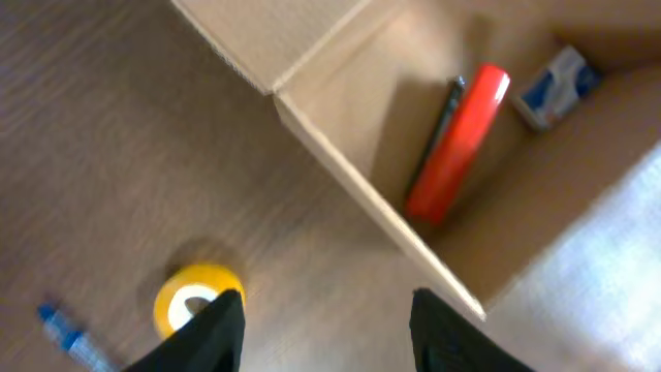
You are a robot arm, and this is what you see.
The in-plane displacement between the gripper axis and the blue pen amounts to 6.9 inches left and 4.6 inches down.
To line up with the tape roll, the gripper must shift left.
Ignoring sideways offset, the blue pen is ahead of the fingertips along the approach axis by 3.3 inches.
Along the tool axis, the tape roll sits beyond the tool tip by 3.9 inches.
